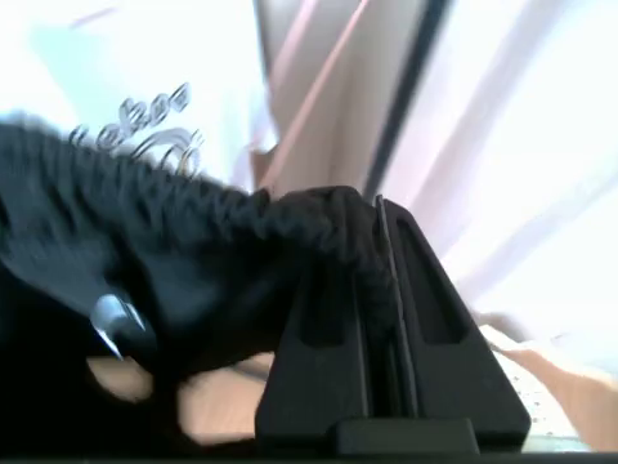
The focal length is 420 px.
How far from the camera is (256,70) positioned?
0.690 metres

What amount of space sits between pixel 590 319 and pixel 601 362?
12.29 inches

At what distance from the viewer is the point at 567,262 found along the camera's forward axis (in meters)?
0.882

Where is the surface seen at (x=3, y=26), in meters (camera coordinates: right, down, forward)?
(-0.286, -0.193, 0.405)

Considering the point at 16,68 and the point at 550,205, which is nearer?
the point at 16,68

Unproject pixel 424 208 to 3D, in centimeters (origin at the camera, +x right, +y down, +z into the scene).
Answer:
(25.3, -5.2, 90.5)

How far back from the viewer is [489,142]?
0.698 m

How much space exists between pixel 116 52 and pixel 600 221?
32.74 inches

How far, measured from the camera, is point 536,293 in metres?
1.037

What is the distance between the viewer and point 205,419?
1136 mm

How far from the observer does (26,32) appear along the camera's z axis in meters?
0.424

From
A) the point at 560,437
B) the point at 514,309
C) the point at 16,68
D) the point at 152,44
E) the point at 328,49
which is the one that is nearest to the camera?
the point at 16,68

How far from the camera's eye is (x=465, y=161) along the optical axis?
2.481 ft

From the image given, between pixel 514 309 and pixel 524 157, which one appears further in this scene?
pixel 514 309

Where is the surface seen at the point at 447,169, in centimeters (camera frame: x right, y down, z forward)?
(26.7, -12.0, 79.2)

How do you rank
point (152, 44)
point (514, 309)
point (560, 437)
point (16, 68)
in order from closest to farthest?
point (16, 68)
point (152, 44)
point (560, 437)
point (514, 309)

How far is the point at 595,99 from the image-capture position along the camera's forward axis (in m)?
0.568

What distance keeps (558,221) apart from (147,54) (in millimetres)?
760

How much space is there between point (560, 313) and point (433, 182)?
586 mm

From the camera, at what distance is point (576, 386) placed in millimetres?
1312

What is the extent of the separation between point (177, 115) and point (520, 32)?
0.500 m

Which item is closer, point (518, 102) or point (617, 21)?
point (617, 21)

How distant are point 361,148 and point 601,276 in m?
0.612
